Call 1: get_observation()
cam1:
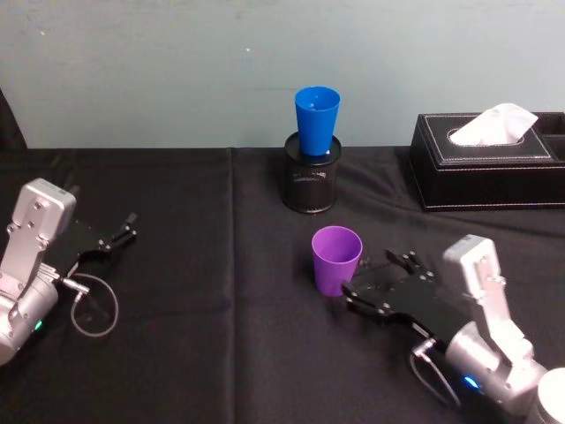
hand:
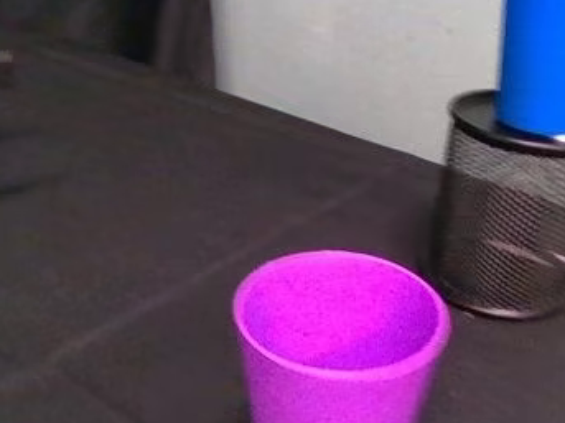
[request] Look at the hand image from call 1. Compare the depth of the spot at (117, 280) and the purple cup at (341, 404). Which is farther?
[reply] The spot at (117, 280) is the more distant one.
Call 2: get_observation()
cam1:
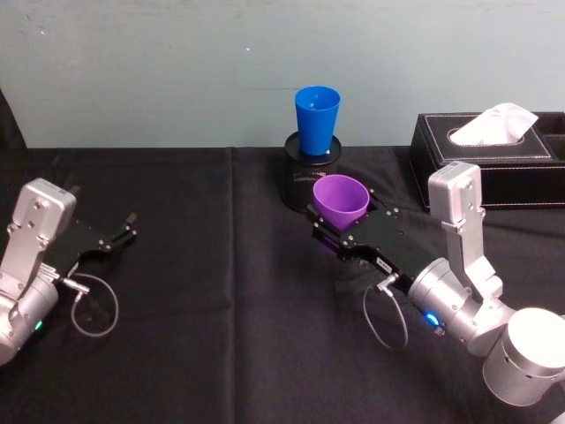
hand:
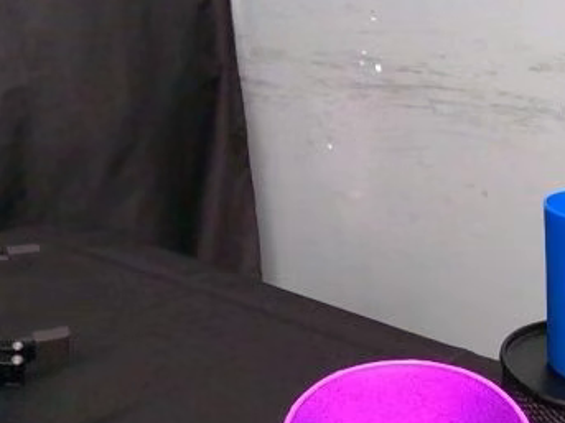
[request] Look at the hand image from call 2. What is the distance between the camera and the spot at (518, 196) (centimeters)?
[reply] Estimated at 72.5cm.
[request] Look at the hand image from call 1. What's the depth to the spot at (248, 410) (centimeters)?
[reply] Around 26.3cm.
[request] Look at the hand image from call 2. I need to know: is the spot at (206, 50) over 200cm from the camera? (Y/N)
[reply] N.
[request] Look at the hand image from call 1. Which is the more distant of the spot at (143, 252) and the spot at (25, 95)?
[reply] It's the spot at (25, 95).
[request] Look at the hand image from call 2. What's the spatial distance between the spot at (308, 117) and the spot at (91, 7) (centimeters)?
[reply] 30.9cm
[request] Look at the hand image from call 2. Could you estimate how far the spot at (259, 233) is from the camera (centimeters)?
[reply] About 107.5cm from the camera.
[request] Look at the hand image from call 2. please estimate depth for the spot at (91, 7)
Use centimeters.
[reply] Its depth is about 83.5cm.
